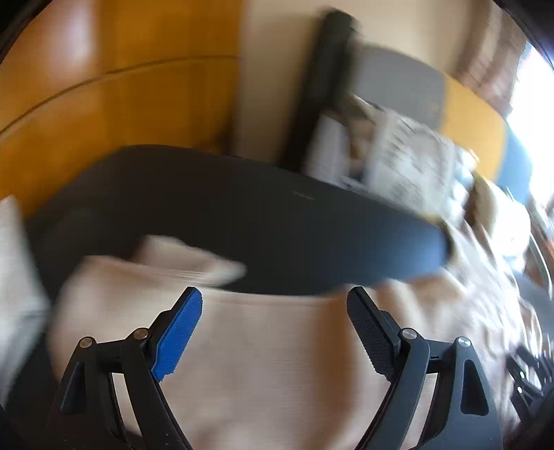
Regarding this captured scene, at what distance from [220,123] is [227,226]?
2.596ft

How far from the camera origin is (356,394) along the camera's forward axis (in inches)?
4.21

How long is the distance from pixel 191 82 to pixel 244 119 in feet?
1.768

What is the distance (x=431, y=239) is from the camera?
244 mm

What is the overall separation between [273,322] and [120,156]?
39.7 centimetres

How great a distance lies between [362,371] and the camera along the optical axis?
0.392ft

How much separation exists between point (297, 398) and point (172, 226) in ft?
0.659

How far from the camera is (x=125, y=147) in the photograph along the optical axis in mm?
337

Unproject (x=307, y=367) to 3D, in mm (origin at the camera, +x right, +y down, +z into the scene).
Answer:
(22, 99, 124)

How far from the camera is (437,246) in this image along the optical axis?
0.773 feet

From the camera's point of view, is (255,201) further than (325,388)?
Yes

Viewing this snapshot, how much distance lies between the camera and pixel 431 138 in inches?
20.60

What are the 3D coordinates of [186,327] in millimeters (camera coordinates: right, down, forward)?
(-41, 47, 84)

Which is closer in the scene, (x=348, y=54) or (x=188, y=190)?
(x=188, y=190)

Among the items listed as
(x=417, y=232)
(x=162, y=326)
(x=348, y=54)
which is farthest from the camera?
(x=348, y=54)

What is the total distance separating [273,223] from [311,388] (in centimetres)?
16.3

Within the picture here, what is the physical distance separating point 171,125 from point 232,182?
1.535 feet

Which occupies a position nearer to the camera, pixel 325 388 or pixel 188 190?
pixel 325 388

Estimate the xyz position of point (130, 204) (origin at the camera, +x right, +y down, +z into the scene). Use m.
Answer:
(-0.189, -0.028, 0.229)

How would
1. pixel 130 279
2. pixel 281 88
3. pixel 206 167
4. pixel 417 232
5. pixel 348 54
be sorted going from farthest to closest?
pixel 281 88 > pixel 348 54 > pixel 206 167 > pixel 417 232 > pixel 130 279

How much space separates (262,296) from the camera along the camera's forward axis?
0.160 metres

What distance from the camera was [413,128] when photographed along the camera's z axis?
0.533 meters

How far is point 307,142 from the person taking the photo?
812 mm
